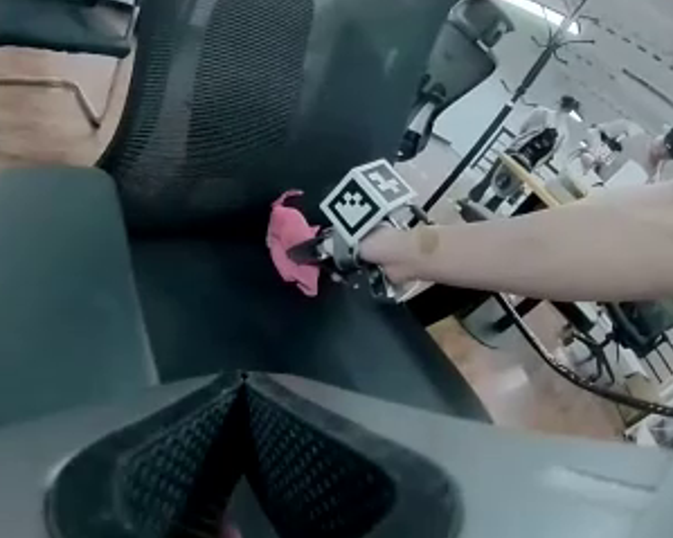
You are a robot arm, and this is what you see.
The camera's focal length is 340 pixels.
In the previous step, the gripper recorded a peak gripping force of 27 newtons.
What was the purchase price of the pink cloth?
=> The price of the pink cloth cannot be determined from the photo.
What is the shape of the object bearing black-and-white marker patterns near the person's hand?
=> A cube
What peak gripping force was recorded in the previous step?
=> The peak gripping force recorded in the previous step was 27 newtons.
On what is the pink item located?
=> On the black chair seat
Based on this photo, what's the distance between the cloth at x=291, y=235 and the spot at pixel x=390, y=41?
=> Around 32.0cm
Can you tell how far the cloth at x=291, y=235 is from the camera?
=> Around 50.7cm
